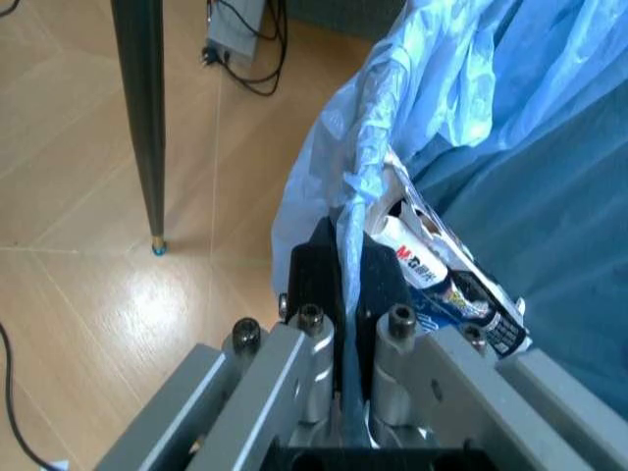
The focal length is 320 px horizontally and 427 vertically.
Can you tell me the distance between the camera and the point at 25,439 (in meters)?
0.644

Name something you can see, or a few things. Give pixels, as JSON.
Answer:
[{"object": "printed wrapper", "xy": [446, 285]}]

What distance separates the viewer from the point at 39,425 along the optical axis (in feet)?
2.145

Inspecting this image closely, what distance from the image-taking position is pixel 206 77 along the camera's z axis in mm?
905

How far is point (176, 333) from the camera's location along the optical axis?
0.760 m

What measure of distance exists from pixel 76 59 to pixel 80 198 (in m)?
0.283

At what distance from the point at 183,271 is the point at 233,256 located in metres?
0.122

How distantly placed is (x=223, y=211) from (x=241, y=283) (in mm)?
151

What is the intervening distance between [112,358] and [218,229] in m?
0.323

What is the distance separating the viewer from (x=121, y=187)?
78.4 cm

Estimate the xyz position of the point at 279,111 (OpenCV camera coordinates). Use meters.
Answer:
(-0.100, -0.279, 0.951)

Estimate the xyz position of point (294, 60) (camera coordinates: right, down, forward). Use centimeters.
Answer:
(-5.6, -41.4, 100.2)

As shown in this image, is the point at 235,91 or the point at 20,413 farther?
the point at 235,91

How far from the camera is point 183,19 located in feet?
3.014

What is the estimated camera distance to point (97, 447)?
668mm

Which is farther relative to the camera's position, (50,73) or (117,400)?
(50,73)

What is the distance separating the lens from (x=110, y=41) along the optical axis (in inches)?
33.11

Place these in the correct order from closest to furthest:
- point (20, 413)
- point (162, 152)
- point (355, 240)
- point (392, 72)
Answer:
point (355, 240), point (392, 72), point (162, 152), point (20, 413)
